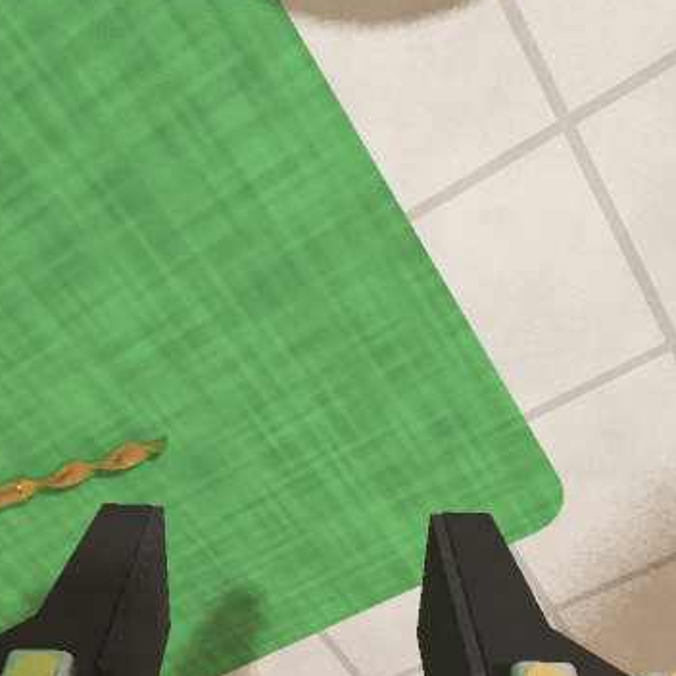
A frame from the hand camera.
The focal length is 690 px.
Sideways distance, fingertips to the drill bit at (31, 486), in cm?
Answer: 6.5 left
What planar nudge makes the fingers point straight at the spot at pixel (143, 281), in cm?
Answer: 3.5 left, then 2.6 up
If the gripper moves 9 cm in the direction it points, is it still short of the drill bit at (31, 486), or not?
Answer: no
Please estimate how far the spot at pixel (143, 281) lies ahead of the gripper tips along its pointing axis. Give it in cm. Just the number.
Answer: 6.1
